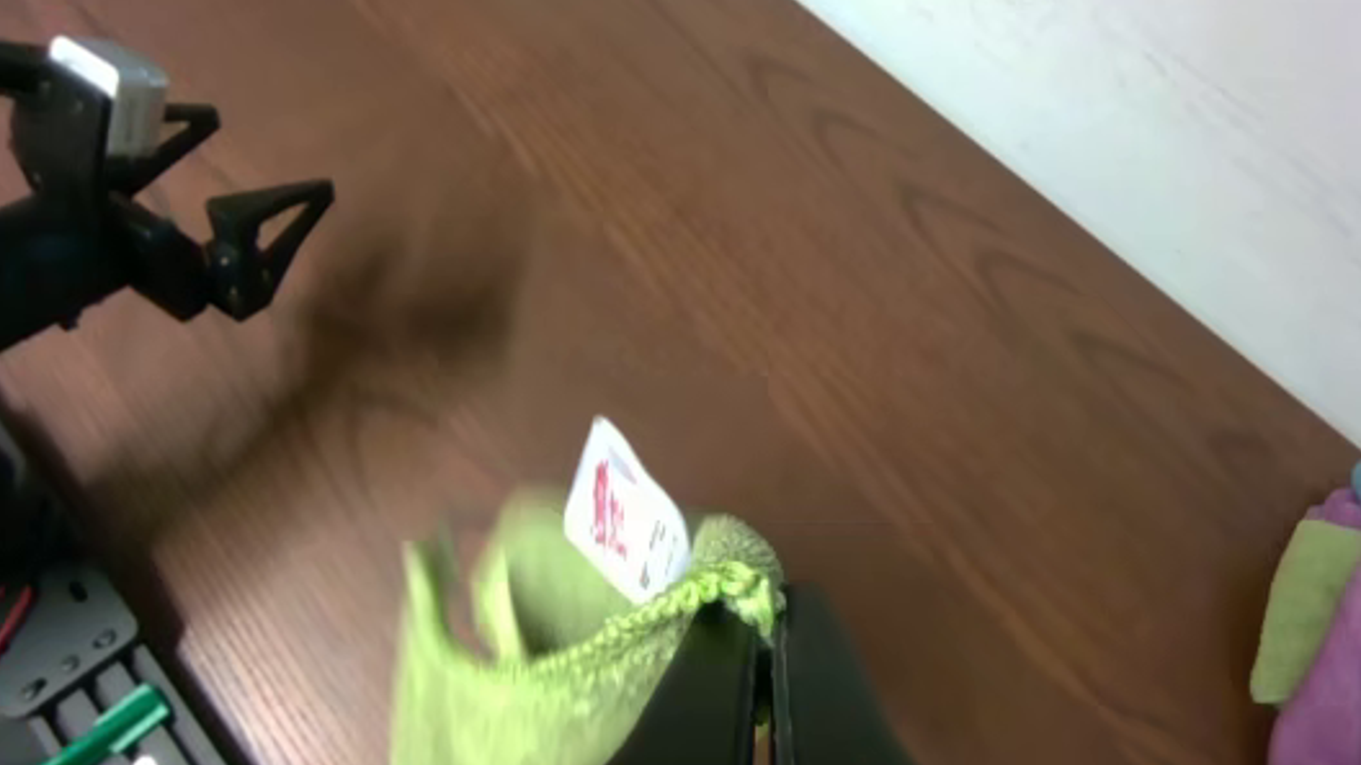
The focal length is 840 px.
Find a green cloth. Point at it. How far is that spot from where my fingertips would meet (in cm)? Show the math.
Where the fingertips would meet: at (758, 648), depth: about 9.5 cm
Green cloth: at (1326, 549), depth: about 58.0 cm
Forward = object depth - fingertip depth = 58.0 - 9.5 = 48.5 cm
Right of the fingertips: about 39.6 cm
Down from the fingertips: about 11.1 cm
Straight-line distance = sqrt(forward^2 + right^2 + down^2) = sqrt(48.5^2 + 39.6^2 + 11.1^2) = 63.6 cm
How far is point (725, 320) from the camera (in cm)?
65.8
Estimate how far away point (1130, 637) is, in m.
0.580
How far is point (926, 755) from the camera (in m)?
0.522
